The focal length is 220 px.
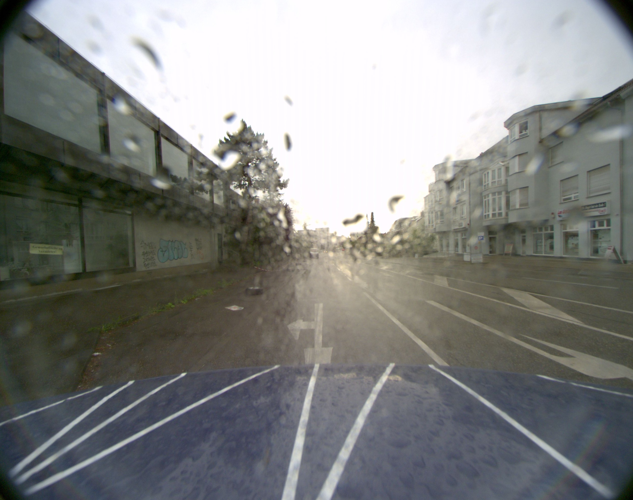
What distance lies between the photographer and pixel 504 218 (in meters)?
20.4

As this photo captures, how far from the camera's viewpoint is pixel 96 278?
27.1 feet

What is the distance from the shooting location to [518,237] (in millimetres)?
21178

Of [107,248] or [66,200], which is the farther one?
[107,248]

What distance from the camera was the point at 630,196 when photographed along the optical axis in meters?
12.4

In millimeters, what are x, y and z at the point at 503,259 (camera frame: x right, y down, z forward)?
(16170, 648, 19363)

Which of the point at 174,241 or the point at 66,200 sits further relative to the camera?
the point at 174,241

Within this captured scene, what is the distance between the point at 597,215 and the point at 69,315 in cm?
2520

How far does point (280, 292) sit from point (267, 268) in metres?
10.5

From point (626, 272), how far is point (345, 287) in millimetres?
13486

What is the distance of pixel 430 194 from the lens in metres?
32.3

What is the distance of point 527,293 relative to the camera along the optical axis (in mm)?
7410

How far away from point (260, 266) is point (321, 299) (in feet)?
50.3

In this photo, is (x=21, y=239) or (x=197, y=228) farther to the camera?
(x=197, y=228)

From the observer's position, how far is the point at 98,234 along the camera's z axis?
33.2 ft

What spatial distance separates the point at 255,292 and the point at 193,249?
30.5 ft

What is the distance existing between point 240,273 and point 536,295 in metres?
14.7

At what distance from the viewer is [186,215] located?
12.5 meters

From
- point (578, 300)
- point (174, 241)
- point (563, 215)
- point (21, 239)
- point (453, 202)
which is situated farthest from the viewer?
point (453, 202)

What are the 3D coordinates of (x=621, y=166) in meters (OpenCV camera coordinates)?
(17.06, -4.79, 12.47)

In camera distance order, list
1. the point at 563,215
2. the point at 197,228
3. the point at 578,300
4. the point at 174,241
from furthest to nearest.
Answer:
the point at 563,215 → the point at 197,228 → the point at 174,241 → the point at 578,300

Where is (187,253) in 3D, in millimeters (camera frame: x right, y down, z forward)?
(-8206, 58, 14051)

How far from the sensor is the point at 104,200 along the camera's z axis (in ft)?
25.4
